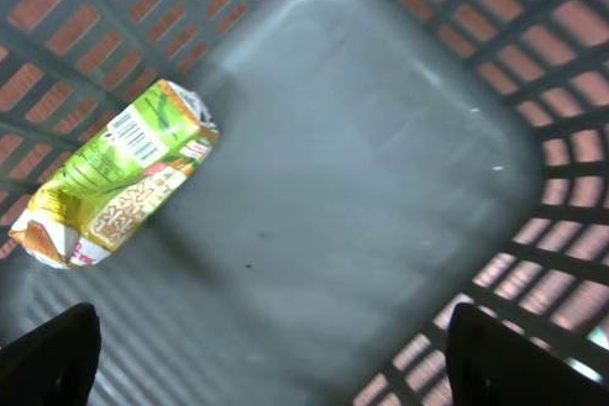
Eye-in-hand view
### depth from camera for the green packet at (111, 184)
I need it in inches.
Around 9.6 inches

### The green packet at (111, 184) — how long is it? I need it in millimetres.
Around 139 millimetres

